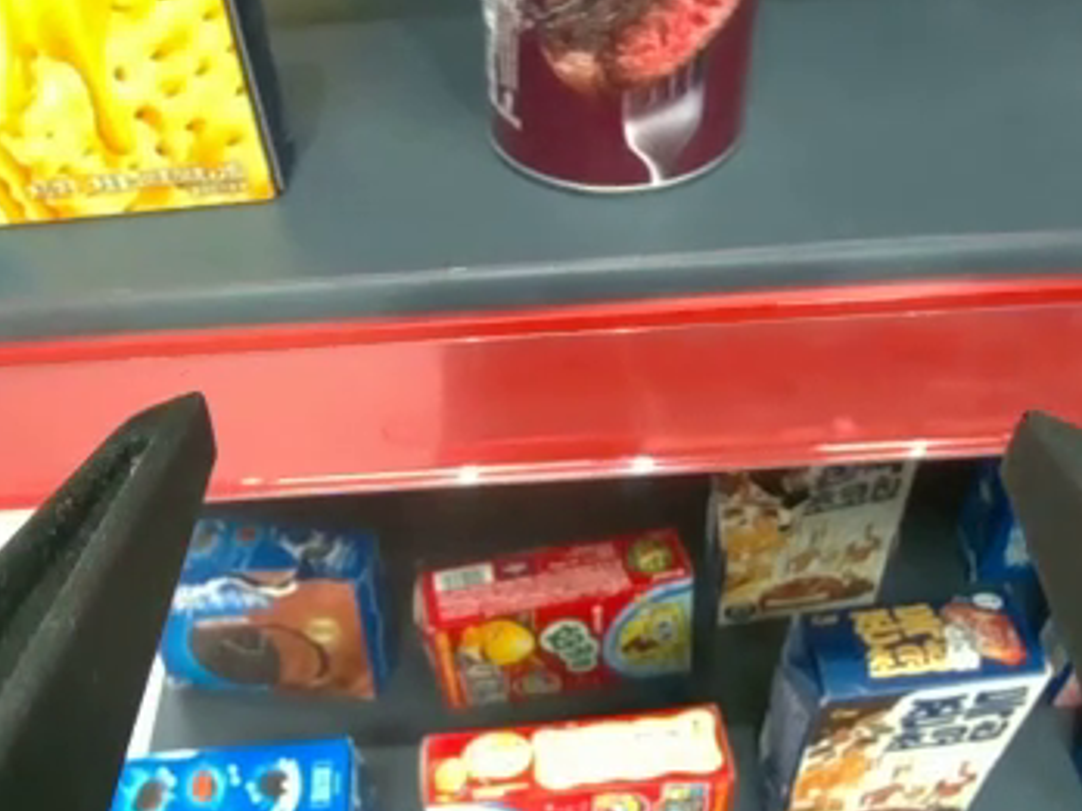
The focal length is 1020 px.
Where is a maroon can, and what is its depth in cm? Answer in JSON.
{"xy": [614, 1], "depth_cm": 21.3}
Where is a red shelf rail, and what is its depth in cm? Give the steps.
Pixel: (884, 371)
Edges: (523, 311), (533, 475)
Apparent size = √((533 − 523)² + (475 − 311)²) = 164 px
Physical size ≈ 3.8 cm
Depth = focal length × physical size ÷ apparent size = 1020 × 3.8 ÷ 164 = 23.6 cm
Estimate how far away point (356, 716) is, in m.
0.60
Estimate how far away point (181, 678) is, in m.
0.60
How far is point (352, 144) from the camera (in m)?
0.27
